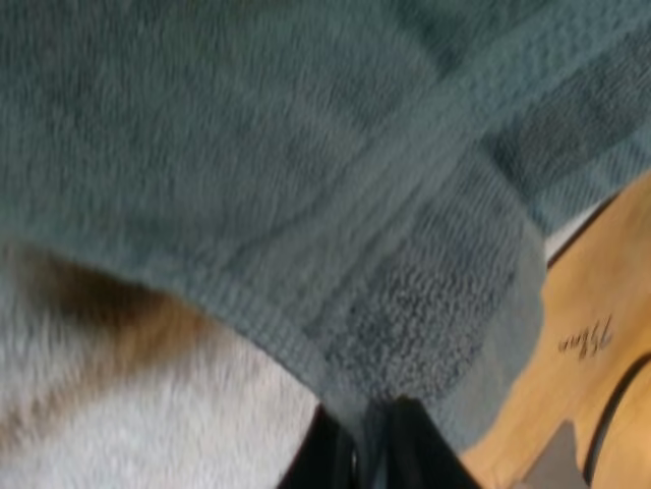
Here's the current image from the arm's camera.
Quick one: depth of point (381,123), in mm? 138mm
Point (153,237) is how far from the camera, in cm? 10.4cm
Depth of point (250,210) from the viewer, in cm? 11.7cm
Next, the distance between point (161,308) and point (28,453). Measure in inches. 2.0in
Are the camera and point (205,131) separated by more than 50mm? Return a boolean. True
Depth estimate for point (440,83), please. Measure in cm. 14.8cm
